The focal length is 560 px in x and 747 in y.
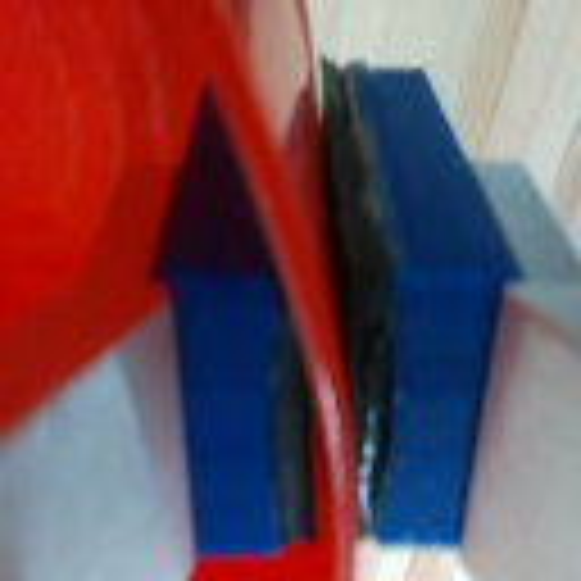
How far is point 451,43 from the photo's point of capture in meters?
0.39

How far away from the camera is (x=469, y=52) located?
39.9cm

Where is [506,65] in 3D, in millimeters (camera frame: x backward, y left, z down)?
(-407, -155, -120)

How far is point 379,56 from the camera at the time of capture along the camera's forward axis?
0.39 metres

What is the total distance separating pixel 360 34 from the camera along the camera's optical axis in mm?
383

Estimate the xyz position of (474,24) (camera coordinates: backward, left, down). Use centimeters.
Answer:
(-39.1, -12.7, -13.7)

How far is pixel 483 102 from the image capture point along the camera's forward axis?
0.42 m

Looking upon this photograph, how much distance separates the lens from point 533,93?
41.9 centimetres

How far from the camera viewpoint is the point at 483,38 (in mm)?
396

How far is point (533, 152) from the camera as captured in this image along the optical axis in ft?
1.45

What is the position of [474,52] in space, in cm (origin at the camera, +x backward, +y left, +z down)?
(-39.9, -12.9, -12.5)

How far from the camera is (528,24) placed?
1.303ft
